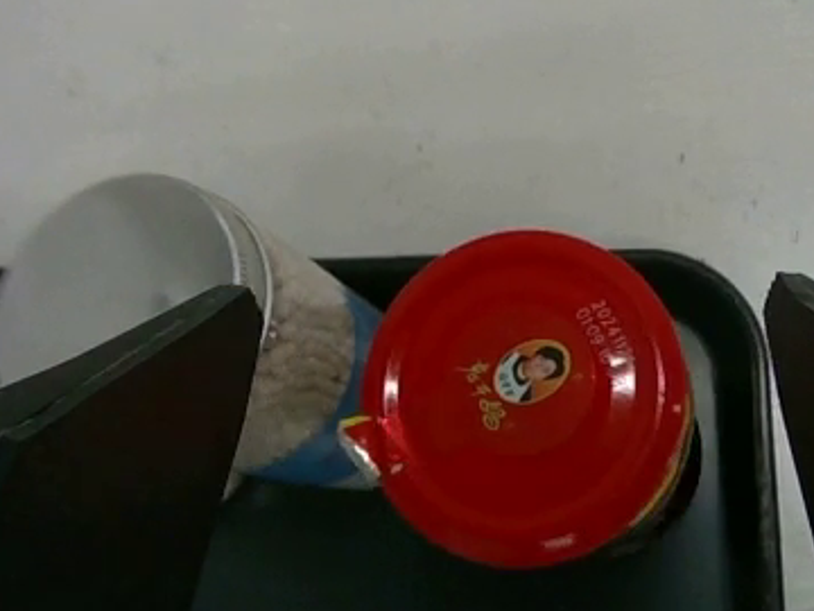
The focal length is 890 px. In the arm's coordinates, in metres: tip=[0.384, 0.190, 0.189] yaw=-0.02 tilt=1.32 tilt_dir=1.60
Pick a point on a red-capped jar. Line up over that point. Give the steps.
Red-capped jar: at (525, 394)
Where the gripper would land: (545, 346)
Error right in the image ~ -0.005 m
Error up in the image ~ -0.009 m
Image right, in the arm's axes = (cos(yaw), sin(yaw)) = (cos(-0.02), sin(-0.02)) = (1.000, -0.020)
Image up, in the arm's axes = (-sin(yaw), cos(yaw)) = (0.020, 1.000)
Move = error right * image right + error up * image up = -0.005 * (1.000, -0.020) + (-0.009) * (0.020, 1.000) = (-0.005, -0.009) m
Goal = tip + move = (0.384, 0.190) + (-0.005, -0.009) = (0.379, 0.181) m
Distance to move = sqrt((-0.005)**2 + (-0.009)**2) = 0.010 m
Already lined up (within 0.02 m)? 0.010 < 0.02, so yes
